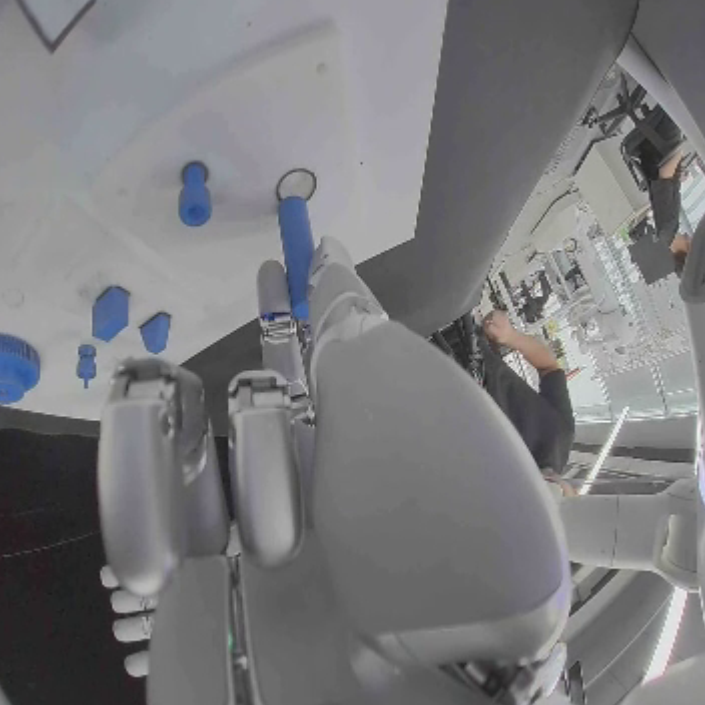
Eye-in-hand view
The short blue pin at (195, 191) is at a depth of 3.6 inches.
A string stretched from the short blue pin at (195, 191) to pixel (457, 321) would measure 27.7 inches.
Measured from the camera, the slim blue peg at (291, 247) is 5.2 inches away.
